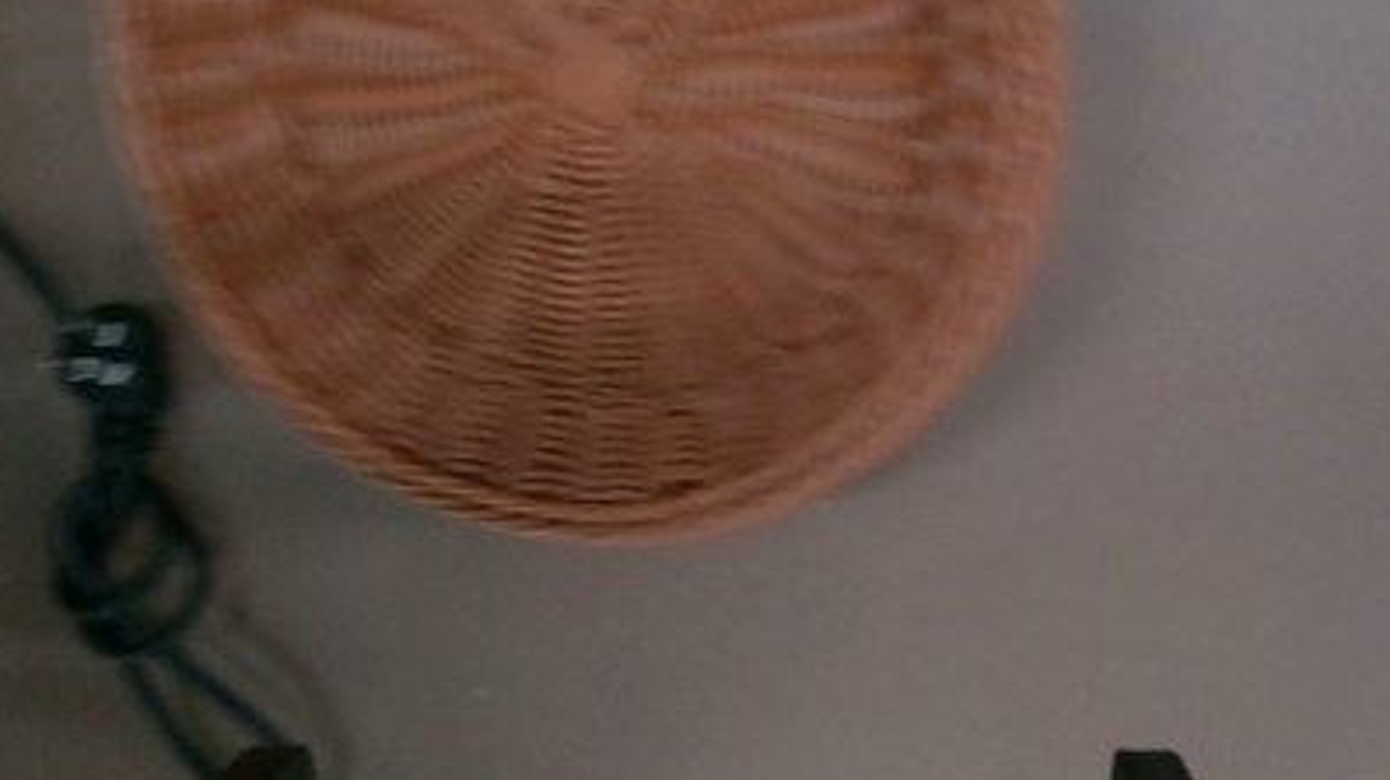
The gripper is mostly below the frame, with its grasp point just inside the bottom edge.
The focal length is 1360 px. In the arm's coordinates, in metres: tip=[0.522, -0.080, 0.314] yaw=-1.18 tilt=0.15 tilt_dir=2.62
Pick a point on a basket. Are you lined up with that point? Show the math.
Basket: pixel (589, 43)
Where the gripper would land: (889, 270)
Gap right in the image ≈ -0.099 m
Gap up in the image ≈ 0.072 m
Image right, in the arm's axes = (cos(yaw), sin(yaw)) = (cos(-1.18), sin(-1.18)) = (0.381, -0.925)
Image up, in the arm's axes = (-sin(yaw), cos(yaw)) = (0.925, 0.381)
Move = gap right × image right + gap up × image up = -0.099 × (0.381, -0.925) + 0.072 × (0.925, 0.381) = (0.029, 0.119) m
Goal = tip + move = (0.522, -0.080) + (0.029, 0.119) = (0.551, 0.039) m
Length of the move = √(0.029² + 0.119²) = 0.122 m
Lined up (within 0.02 m)? 0.122 ≥ 0.02, so no
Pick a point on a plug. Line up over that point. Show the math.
Plug: pixel (113, 494)
Where the gripper would land: (889, 270)
Gap right in the image ≈ -0.296 m
Gap up in the image ≈ -0.094 m
Image right, in the arm's axes = (cos(yaw), sin(yaw)) = (cos(-1.18), sin(-1.18)) = (0.381, -0.925)
Image up, in the arm's axes = (-sin(yaw), cos(yaw)) = (0.925, 0.381)
Move = gap right × image right + gap up × image up = -0.296 × (0.381, -0.925) + (-0.094) × (0.925, 0.381) = (-0.200, 0.238) m
Goal = tip + move = (0.522, -0.080) + (-0.200, 0.238) = (0.322, 0.158) m
Length of the move = √((-0.200)² + 0.238²) = 0.311 m
Lined up to begin with (within 0.02 m)? 0.311 ≥ 0.02, so no
